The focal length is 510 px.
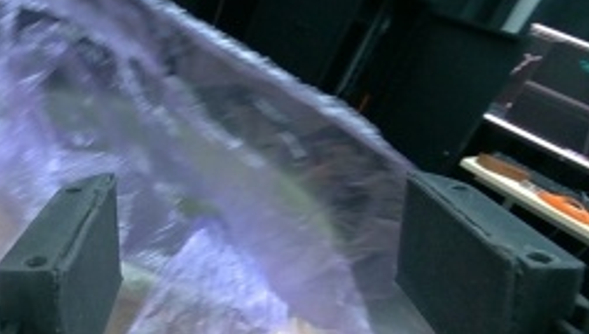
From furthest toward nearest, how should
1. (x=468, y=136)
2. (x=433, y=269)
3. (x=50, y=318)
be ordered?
(x=468, y=136)
(x=433, y=269)
(x=50, y=318)

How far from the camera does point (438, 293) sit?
0.307ft

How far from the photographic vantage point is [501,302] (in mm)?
77

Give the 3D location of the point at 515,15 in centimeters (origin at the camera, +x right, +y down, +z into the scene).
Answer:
(73.6, -51.6, 185.7)

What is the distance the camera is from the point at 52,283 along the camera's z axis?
0.06 m

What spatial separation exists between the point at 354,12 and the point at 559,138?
80.8 centimetres

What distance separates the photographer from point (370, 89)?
2.15m

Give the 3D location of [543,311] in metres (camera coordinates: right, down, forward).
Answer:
(0.034, 0.020, 0.076)

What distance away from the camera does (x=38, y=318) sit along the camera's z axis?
6.5cm

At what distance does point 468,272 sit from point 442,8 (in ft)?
6.64

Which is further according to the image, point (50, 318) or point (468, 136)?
point (468, 136)

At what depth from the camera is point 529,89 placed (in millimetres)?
1817

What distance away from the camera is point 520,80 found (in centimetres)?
182.2

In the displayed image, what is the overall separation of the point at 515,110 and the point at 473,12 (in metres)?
0.39

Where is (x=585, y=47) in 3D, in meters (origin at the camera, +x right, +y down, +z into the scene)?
(0.902, -0.375, 1.756)

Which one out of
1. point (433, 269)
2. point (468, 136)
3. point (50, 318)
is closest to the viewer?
point (50, 318)

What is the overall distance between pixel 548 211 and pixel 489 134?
16.55 inches

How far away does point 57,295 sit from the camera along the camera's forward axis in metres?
0.07

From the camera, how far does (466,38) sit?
5.862 ft

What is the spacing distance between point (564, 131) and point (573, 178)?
0.504ft

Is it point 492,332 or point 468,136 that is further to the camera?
point 468,136

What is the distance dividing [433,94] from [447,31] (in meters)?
0.23
